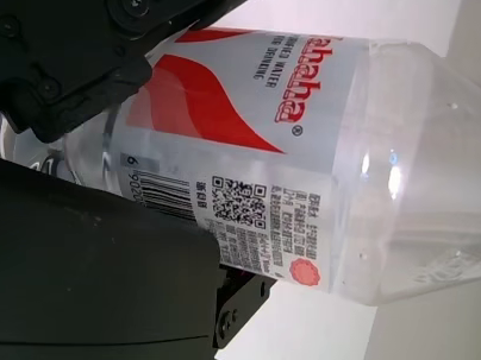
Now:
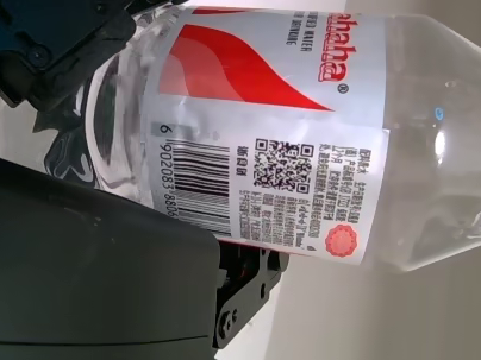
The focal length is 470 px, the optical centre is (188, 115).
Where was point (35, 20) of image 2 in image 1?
moved
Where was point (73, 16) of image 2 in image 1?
moved
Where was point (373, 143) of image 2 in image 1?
moved
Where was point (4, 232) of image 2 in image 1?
on the gripper
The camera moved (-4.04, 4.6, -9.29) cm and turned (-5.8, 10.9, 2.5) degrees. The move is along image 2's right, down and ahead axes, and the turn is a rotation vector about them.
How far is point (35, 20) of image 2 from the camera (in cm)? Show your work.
Match in image 1: it moved, so can't triangulate
Depth by eye ≈ 7.8 cm
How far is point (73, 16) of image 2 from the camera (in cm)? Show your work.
Match in image 1: it moved, so can't triangulate
Depth by eye ≈ 8.1 cm
